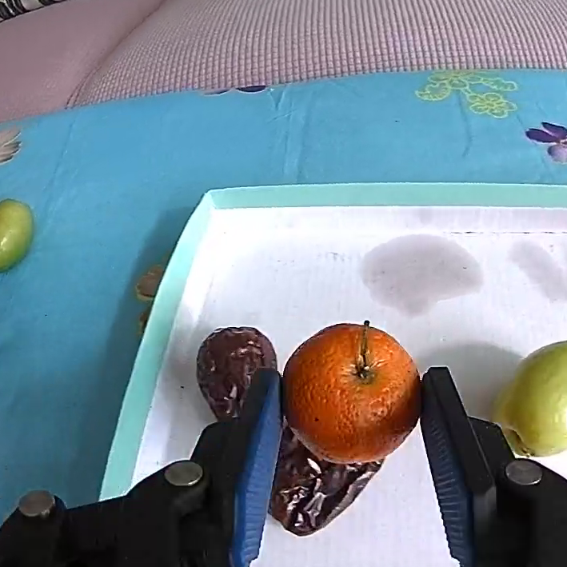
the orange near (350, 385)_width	0.030 meters.
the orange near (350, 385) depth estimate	0.097 meters.
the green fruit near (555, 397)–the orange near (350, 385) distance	0.093 meters.
